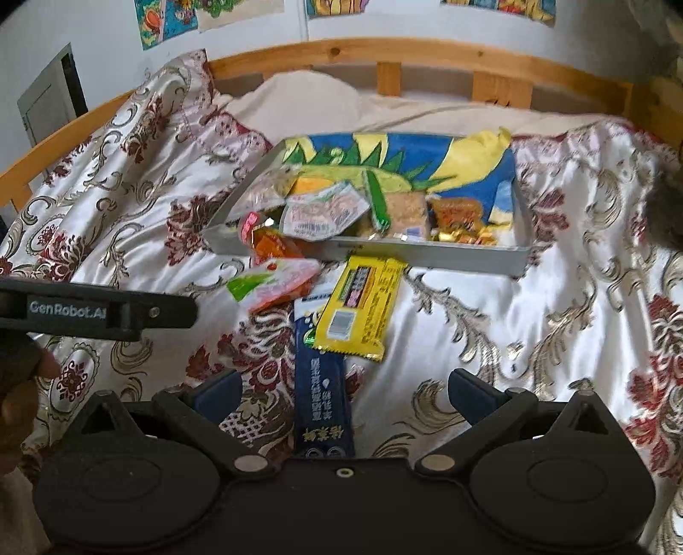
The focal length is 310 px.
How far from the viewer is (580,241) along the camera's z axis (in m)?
0.286

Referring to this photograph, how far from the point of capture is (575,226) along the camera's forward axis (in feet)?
0.975

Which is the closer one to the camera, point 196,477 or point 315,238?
point 196,477

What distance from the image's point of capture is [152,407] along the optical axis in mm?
76

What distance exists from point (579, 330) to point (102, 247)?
0.531 meters

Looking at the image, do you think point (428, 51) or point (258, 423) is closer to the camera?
point (258, 423)

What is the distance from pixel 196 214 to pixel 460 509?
42.3cm

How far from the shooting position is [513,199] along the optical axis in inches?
12.56

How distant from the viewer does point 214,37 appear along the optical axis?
574mm

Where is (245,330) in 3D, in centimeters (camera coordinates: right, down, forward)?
(-8.6, 3.1, 26.6)

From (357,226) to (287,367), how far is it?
14.9 centimetres

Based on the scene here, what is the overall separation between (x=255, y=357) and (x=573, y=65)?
762mm

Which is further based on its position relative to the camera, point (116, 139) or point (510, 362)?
point (116, 139)

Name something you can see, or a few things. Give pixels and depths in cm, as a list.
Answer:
- satin bedspread [534,308]: 24.2 cm
- grey cardboard tray [448,256]: 27.6 cm
- overlapping yellow foil packet [363,305]: 25.1 cm
- long dark-blue snack bar [321,380]: 23.4 cm

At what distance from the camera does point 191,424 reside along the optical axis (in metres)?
0.067

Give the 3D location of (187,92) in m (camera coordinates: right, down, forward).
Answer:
(-0.332, -0.425, 0.511)

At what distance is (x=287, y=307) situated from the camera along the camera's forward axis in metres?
0.284

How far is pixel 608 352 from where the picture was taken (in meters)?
0.202
